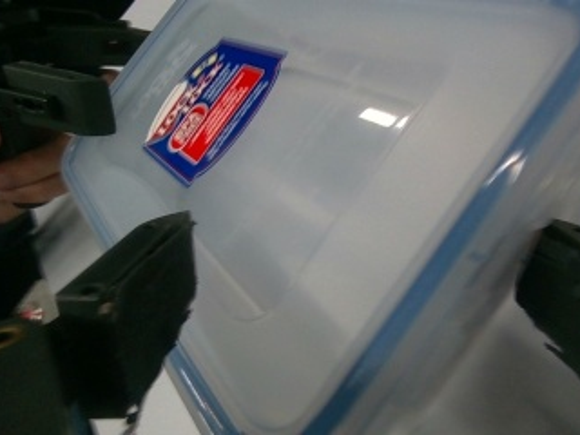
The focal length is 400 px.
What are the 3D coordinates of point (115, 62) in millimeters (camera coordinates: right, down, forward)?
(-96, -86, 224)

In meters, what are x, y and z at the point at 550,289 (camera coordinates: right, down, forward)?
(0.054, 0.015, 0.078)

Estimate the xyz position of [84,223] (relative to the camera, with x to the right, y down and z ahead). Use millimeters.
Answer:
(-157, 5, 312)

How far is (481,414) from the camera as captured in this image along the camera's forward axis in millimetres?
113

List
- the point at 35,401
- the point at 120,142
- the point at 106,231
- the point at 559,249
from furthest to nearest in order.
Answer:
the point at 120,142, the point at 106,231, the point at 559,249, the point at 35,401

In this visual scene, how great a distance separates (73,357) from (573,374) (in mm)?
122

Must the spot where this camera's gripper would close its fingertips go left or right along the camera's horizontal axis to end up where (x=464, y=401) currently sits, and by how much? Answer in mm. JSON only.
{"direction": "right", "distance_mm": 37}

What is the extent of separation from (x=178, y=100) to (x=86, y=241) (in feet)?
0.595

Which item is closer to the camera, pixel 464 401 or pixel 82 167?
pixel 464 401

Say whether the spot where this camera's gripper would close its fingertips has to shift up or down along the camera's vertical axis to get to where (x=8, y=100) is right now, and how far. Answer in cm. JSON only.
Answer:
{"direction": "up", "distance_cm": 5.3}

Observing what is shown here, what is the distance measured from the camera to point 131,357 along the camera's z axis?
0.067 m

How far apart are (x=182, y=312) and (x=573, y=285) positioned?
7.9 centimetres

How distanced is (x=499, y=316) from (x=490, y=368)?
0.016 meters

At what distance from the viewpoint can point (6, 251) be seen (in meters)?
0.314

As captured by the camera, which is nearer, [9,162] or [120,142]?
[120,142]

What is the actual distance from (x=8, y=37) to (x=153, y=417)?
0.201m

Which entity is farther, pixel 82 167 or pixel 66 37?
pixel 66 37

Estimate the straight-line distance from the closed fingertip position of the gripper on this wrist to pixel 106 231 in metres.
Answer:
0.094

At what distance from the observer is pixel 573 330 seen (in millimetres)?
73

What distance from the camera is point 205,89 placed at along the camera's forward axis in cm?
15.6

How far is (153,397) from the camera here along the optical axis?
0.636 feet

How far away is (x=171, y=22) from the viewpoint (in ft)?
0.611

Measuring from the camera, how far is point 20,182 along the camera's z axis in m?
0.235

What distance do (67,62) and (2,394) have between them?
217mm

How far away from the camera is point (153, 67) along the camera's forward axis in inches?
7.14

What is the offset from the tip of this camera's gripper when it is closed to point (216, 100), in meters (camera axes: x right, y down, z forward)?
(-0.044, -0.050, 0.039)

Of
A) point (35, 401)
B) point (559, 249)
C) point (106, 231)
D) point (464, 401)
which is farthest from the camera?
point (106, 231)
